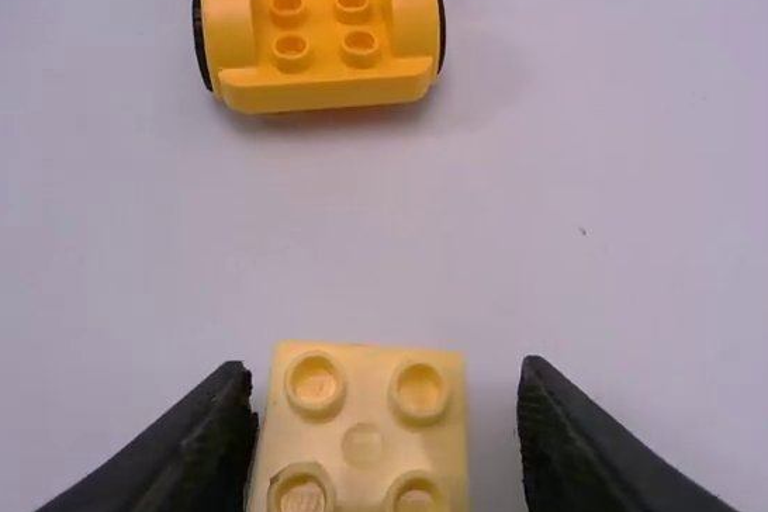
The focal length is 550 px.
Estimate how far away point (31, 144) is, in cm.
13.9
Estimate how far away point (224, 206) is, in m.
0.131
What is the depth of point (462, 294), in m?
0.121
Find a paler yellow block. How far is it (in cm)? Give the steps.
Position in the image: (362, 440)
Endpoints: (263, 430), (466, 430)
Apparent span = 466 - 263 = 203 px
Real span ≈ 3.1 cm
Depth = focal length × real span / apparent span = 550 × 3.1 / 203 = 8.4 cm
